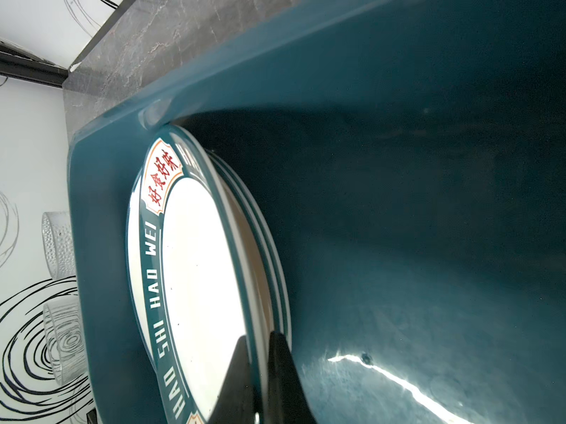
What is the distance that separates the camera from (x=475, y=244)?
99 mm

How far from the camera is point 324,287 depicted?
0.138 metres

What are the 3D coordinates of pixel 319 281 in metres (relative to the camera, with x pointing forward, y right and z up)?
(0.139, 0.020, -0.037)

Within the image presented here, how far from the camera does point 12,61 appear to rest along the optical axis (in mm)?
388

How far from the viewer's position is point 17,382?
43.8 cm

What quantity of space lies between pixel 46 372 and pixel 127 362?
474 mm

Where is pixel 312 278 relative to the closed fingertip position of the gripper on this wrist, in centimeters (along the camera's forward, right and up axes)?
(4.7, 2.7, 1.4)

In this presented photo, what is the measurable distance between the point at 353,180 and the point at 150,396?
0.888ft

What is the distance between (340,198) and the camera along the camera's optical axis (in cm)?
12.7

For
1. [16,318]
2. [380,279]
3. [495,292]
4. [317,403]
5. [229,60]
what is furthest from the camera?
[16,318]

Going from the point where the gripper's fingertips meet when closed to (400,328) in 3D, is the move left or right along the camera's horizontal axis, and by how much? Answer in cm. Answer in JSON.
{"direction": "right", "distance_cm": 6.5}

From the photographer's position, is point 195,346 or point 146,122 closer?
point 146,122

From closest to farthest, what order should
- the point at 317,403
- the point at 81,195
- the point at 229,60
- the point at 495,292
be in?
the point at 229,60 < the point at 495,292 < the point at 317,403 < the point at 81,195

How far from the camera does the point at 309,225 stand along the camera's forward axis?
0.139 metres

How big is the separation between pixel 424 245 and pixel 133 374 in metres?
0.288

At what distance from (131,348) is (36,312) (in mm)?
429

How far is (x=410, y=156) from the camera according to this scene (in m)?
0.107

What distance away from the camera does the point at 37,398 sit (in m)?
0.467

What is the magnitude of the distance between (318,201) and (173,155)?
92mm

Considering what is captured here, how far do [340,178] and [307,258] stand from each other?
4.7 cm

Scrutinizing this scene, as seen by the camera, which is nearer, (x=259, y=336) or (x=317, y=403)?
(x=259, y=336)

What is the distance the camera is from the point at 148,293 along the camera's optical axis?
21.2 centimetres

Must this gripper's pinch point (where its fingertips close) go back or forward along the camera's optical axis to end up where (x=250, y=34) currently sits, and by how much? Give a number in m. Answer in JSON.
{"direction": "back", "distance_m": 0.031}

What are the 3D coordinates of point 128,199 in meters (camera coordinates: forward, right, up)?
(0.225, -0.157, 0.012)

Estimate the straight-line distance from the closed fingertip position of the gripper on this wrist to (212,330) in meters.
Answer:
0.080

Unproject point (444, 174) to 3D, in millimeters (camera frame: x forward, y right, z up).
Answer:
(101, 64, 14)

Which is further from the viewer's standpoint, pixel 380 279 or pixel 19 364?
pixel 19 364
